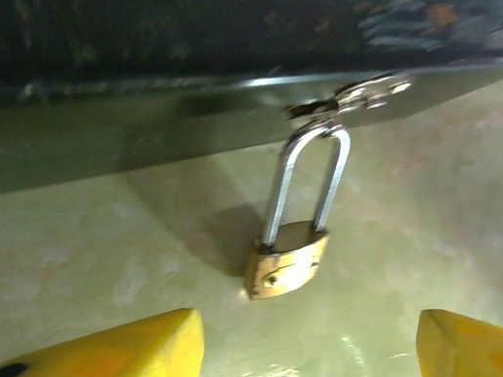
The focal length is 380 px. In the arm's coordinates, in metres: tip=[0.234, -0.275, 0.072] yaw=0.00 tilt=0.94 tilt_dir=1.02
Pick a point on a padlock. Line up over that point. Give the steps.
Padlock: pixel (286, 260)
Spot straight below the gripper: (218, 295)
Gap right in the picture ≈ 0.015 m
Gap up in the picture ≈ 0.013 m
Picture right, in the arm's axes = (cos(yaw), sin(yaw)) = (cos(0.00), sin(0.00)) = (1.000, 0.000)
Picture up, in the arm's axes = (-sin(yaw), cos(yaw)) = (0.000, 1.000)
Move = gap right · picture right + gap up · picture up = 0.015 · (1.000, 0.000) + 0.013 · (0.000, 1.000) = (0.015, 0.013) m
Goal = tip + move = (0.234, -0.275) + (0.015, 0.013) = (0.249, -0.262) m
Length of the move = √(0.015² + 0.013²) = 0.01985 m
Lined up before the move (within 0.02 m)? 0.01985 < 0.02, so yes
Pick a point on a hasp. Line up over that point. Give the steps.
Hasp: pixel (358, 95)
Spot straight below the gripper: (218, 295)
Gap right in the picture ≈ 0.000 m
Gap up in the picture ≈ 0.049 m
Picture right, in the arm's axes = (cos(yaw), sin(yaw)) = (cos(0.00), sin(0.00)) = (1.000, 0.000)
Picture up, in the arm's axes = (-sin(yaw), cos(yaw)) = (0.000, 1.000)
Move = gap right · picture right + gap up · picture up = 0.000 · (1.000, 0.000) + 0.049 · (0.000, 1.000) = (0.000, 0.049) m
Goal = tip + move = (0.234, -0.275) + (0.000, 0.049) = (0.234, -0.226) m
Length of the move = √(0.000² + 0.049²) = 0.049 m
Lined up before the move (within 0.02 m)? 0.049 ≥ 0.02, so no
